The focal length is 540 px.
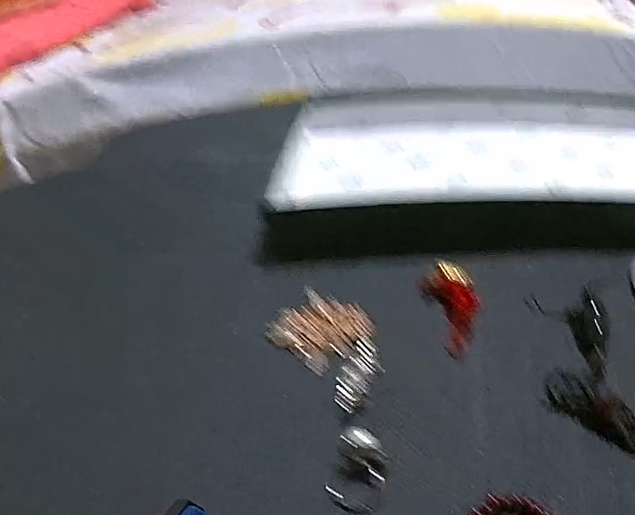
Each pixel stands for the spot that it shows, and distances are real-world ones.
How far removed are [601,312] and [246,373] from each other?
17.1 cm

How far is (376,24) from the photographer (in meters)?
0.64

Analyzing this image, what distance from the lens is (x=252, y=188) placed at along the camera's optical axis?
0.41 meters

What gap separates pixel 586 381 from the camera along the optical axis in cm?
20.6

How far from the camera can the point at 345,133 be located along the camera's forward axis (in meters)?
0.48

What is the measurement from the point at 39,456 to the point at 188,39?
27.77 inches

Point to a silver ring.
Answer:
(361, 463)

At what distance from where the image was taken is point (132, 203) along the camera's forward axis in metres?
0.42

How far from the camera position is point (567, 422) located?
19.5cm

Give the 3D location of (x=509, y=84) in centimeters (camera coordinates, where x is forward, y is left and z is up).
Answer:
(61.6, -22.5, 22.3)

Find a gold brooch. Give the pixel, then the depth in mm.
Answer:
(315, 329), 262 mm

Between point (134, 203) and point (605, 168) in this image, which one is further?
point (134, 203)

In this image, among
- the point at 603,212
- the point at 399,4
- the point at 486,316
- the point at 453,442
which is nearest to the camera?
the point at 453,442

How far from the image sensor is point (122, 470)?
209 mm

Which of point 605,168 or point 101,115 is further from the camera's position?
point 101,115

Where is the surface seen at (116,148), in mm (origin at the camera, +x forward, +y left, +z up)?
(622, 249, 138)

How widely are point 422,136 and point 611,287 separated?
9.34 inches

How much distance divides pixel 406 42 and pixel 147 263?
0.45 metres

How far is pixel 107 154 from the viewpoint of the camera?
60.7cm
